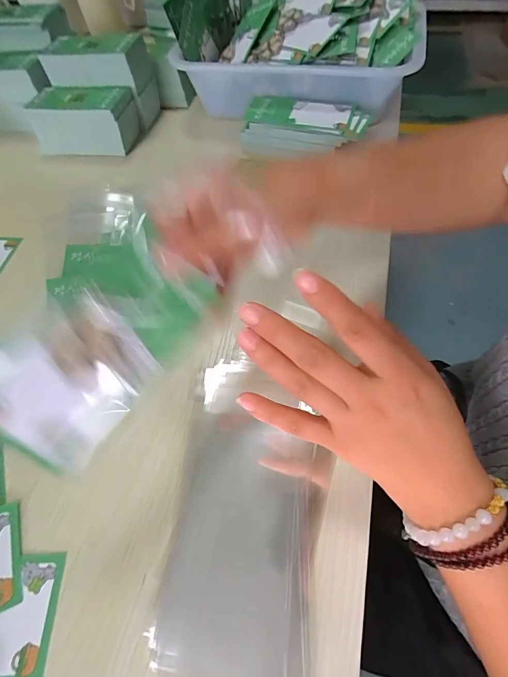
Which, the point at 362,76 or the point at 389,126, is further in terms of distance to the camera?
the point at 389,126

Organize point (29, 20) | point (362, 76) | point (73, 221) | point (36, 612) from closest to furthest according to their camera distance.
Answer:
point (36, 612) < point (73, 221) < point (362, 76) < point (29, 20)

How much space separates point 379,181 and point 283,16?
38.8 centimetres

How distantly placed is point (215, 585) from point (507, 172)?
363mm

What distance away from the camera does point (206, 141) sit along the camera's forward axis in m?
0.477

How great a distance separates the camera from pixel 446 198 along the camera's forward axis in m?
0.261

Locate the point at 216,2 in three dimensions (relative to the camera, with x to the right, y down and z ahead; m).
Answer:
(-0.055, -0.489, 0.502)

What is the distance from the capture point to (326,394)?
0.190 m

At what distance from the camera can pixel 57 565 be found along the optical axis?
23.3 cm

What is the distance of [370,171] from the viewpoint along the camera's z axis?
0.722 feet

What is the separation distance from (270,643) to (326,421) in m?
0.145

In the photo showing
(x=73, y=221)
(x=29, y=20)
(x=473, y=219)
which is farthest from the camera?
(x=29, y=20)

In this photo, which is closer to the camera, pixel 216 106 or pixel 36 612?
pixel 36 612

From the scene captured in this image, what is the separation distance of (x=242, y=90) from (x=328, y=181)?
37.9cm

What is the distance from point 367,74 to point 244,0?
29.9 centimetres

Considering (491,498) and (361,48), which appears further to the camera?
(361,48)

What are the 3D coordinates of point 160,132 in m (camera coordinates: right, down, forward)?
(-0.141, -0.312, 0.522)

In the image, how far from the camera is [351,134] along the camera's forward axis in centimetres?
41.1

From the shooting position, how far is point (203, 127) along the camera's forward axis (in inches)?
19.80

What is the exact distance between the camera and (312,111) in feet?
1.448

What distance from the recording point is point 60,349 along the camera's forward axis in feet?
0.560

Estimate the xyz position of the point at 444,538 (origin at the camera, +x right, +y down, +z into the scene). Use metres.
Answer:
(0.102, 0.107, 0.184)

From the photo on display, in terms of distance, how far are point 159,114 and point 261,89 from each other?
184 millimetres
